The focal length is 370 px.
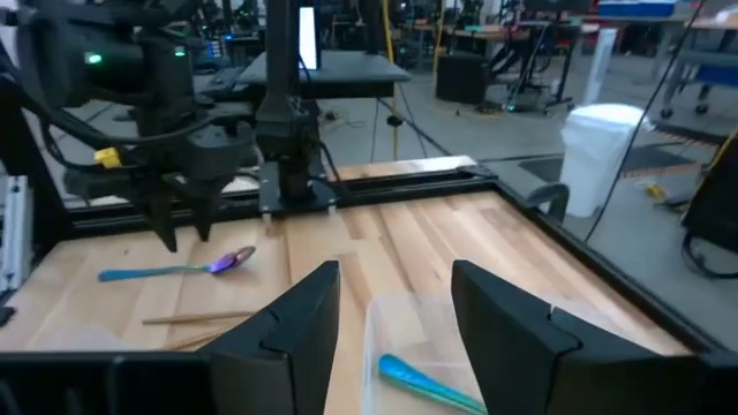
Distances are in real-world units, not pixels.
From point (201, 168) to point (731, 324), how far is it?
7.242ft

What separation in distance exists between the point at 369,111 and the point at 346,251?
4058 millimetres

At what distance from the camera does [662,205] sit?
2.576m

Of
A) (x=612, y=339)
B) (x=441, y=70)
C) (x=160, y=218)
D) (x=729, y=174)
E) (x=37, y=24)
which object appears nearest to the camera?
(x=612, y=339)

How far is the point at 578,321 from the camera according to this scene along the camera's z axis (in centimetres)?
6.9

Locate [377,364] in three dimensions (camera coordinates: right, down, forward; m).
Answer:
(0.011, 0.160, 0.380)

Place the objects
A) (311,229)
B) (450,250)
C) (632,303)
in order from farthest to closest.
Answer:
(311,229)
(450,250)
(632,303)

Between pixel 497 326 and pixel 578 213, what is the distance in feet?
8.865

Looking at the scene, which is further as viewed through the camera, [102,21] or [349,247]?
[349,247]

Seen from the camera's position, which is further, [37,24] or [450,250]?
[450,250]

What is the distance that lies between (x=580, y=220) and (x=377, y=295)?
236.7 cm

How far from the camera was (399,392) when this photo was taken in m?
0.352

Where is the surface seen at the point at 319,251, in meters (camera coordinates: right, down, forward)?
(-0.070, 0.064, 0.556)

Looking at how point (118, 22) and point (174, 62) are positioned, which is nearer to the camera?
point (118, 22)

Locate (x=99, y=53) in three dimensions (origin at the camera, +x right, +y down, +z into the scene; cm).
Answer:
(-20.4, -11.9, 28.1)

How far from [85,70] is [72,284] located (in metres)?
0.346

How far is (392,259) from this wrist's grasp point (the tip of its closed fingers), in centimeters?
43.7

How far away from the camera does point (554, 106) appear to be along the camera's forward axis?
15.599 ft

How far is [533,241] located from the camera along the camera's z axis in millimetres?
587

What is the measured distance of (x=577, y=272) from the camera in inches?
20.38

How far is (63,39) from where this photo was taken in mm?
264

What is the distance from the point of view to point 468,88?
15.786 feet

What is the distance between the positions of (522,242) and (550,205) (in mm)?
131

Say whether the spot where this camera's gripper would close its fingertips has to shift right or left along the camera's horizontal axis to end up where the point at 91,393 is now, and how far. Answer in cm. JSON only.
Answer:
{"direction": "left", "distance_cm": 3.7}

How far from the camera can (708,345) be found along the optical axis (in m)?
0.390

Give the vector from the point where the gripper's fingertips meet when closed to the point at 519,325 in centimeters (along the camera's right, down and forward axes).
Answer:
(1.9, 0.4, -3.8)

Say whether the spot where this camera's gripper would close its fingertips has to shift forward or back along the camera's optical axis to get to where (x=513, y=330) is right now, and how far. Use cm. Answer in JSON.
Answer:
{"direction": "back", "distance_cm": 3.6}
